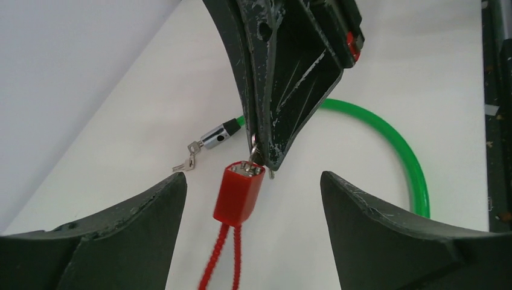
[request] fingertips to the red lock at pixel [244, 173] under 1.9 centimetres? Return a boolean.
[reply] true
